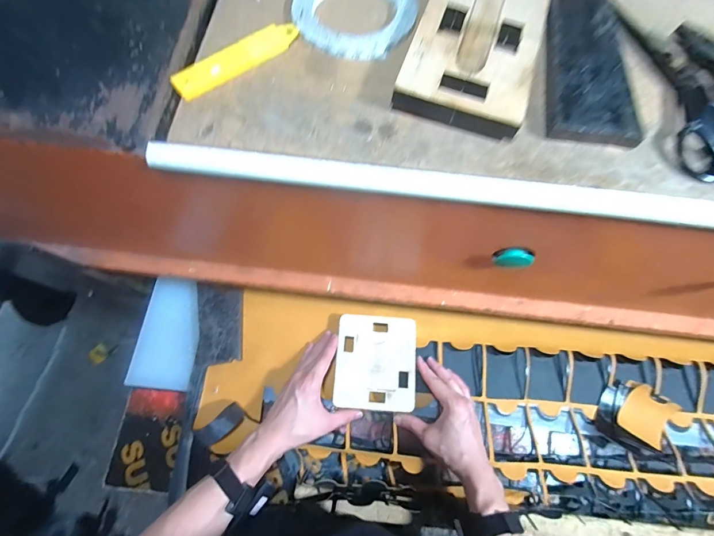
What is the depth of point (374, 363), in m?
0.55
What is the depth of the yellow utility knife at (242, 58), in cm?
32.4
